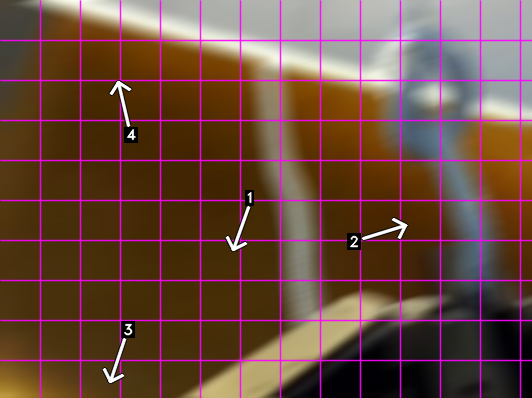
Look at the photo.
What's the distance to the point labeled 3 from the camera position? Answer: Maybe 12.4 inches.
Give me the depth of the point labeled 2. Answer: Depth: 15.0 inches.
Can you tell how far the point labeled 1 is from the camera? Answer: Around 14.0 inches.
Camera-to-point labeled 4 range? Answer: It's about 14.9 inches away.
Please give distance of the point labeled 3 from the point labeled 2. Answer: Straight line: 7.1 inches.
